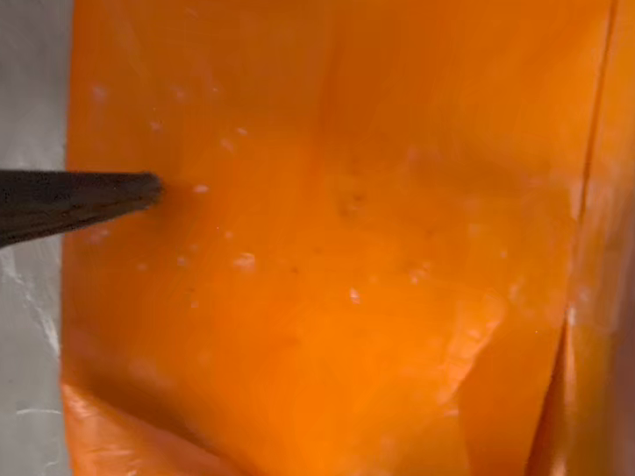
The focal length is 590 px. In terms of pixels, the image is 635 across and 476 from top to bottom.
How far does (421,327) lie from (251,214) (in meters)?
0.04

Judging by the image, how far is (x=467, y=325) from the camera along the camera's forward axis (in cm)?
9.8

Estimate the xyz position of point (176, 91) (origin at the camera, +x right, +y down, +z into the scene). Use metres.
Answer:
(-0.028, -0.029, 0.143)

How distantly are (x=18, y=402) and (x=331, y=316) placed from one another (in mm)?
281

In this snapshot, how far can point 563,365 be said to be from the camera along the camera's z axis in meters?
0.09

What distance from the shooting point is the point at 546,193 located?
0.09 metres

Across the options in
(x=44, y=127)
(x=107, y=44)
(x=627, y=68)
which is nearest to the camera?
(x=627, y=68)

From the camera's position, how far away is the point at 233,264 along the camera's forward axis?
0.433 ft

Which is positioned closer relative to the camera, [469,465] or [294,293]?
[469,465]

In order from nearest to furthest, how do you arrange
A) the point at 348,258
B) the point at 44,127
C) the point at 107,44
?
the point at 348,258 → the point at 107,44 → the point at 44,127

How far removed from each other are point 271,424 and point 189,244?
41mm

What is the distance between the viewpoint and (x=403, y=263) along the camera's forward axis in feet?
0.35

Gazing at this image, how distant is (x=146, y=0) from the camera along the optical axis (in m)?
0.15

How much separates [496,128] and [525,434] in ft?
0.16

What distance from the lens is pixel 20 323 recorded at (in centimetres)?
34.6

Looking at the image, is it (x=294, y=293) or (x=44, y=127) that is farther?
(x=44, y=127)

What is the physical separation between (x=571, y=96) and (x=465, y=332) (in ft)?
0.13

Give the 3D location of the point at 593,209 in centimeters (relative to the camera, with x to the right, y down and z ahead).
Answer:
(4.2, -0.4, 8.4)

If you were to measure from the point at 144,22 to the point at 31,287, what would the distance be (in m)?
0.23

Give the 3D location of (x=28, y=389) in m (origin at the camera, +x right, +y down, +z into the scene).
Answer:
(-0.137, 0.073, 0.340)

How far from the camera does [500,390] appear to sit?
94 mm

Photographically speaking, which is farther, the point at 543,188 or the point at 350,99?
the point at 350,99

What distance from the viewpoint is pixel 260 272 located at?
127mm
